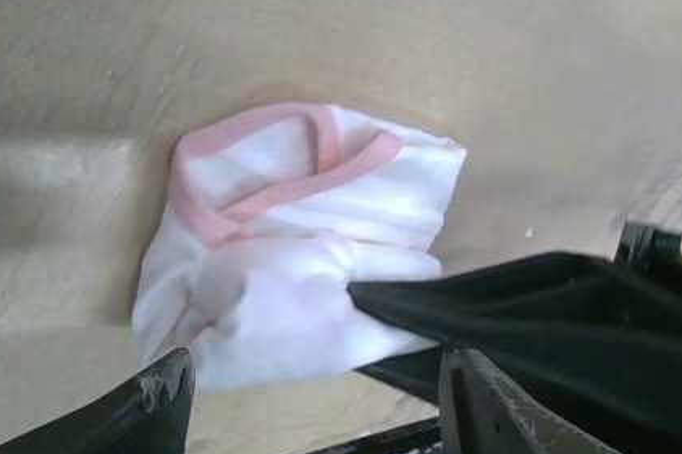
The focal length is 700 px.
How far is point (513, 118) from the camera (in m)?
0.258
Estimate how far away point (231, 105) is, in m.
0.176
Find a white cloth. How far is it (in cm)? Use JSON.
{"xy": [307, 186], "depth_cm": 19.3}
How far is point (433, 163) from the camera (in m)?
0.219
